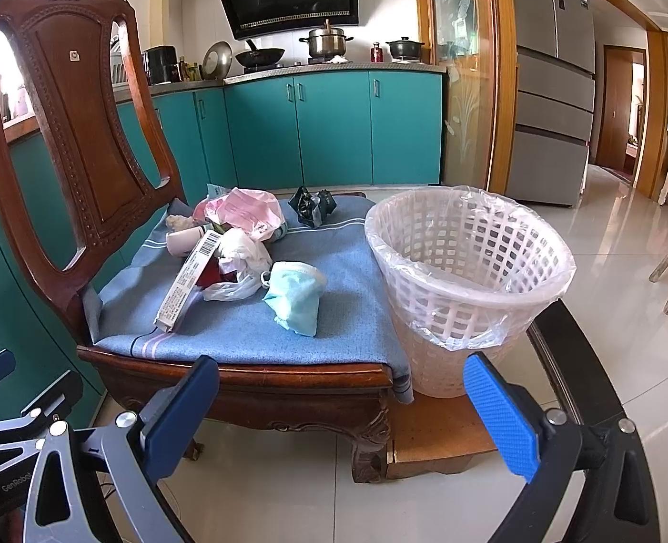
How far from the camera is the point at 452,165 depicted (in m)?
1.45

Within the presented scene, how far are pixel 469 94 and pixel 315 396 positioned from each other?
1394mm

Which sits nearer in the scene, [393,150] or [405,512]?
[405,512]

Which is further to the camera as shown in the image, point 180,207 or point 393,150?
point 393,150

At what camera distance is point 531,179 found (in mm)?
1422

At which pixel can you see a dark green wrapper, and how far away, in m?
(312, 207), 0.450 m

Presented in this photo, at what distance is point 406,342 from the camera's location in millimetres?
341

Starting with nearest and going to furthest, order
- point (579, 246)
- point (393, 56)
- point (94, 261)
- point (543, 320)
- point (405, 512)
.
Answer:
1. point (94, 261)
2. point (405, 512)
3. point (543, 320)
4. point (579, 246)
5. point (393, 56)

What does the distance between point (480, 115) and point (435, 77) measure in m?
0.51

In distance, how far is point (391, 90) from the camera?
53.67 inches

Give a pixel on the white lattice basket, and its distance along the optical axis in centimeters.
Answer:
(471, 292), 24.1 centimeters

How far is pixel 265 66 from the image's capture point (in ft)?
4.71

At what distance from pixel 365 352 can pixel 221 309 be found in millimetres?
174

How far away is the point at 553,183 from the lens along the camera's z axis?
141.3cm

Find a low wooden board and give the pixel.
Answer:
(438, 433)

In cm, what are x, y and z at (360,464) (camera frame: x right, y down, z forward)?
(4.2, 32.0, 40.9)

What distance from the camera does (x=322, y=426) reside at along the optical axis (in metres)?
0.29

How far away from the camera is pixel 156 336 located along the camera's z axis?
0.918 feet

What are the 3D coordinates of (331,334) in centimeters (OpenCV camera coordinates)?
(-0.2, 5.9, 27.2)

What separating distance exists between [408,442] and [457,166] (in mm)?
1407
